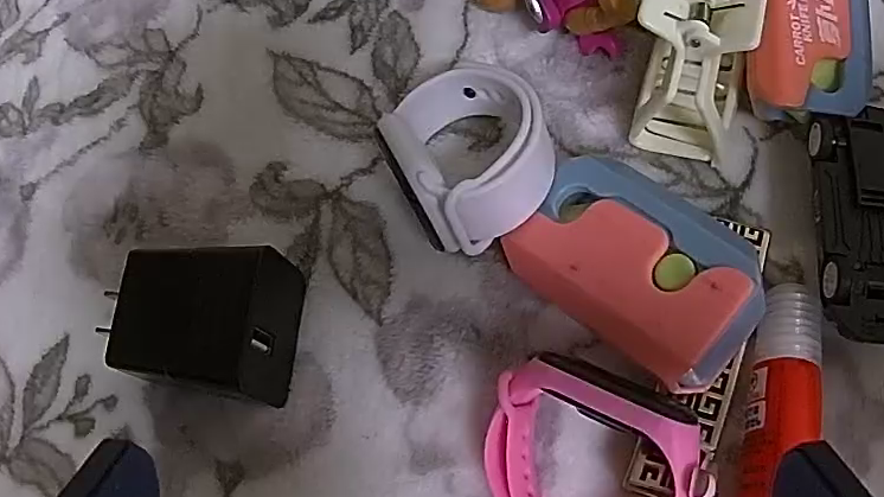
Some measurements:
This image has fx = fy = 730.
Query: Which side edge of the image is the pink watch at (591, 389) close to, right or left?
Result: Right
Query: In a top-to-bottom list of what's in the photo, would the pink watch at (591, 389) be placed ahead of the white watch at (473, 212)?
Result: No
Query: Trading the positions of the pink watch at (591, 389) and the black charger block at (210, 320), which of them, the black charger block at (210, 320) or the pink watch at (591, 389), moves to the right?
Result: The black charger block
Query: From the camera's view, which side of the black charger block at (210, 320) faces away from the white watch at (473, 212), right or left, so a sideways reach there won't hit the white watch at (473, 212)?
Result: Left
